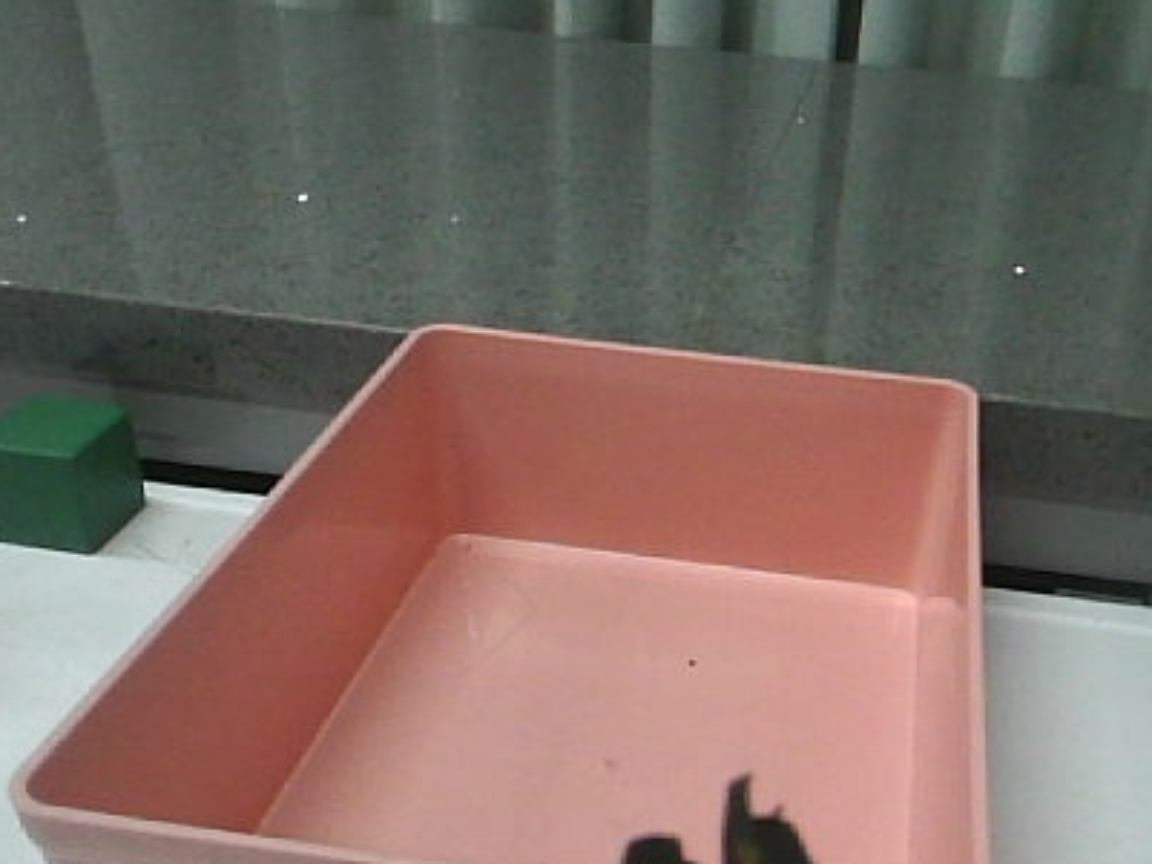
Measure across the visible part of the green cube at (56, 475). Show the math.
Real size ≈ 6.8 cm
Opposite edges: (56, 397), (56, 546)
Apparent size = 546 - 397 = 149 px
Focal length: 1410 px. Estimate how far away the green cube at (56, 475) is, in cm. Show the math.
Distance = focal length × real size / apparent size = 1410 × 6.8 / 149 = 64.3 cm
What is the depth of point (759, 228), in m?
0.77
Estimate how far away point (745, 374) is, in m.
0.58
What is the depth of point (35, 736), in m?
0.52
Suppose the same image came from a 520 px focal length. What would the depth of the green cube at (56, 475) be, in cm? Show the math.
Distance = focal length × real size / apparent size = 520 × 6.8 / 149 = 23.7 cm
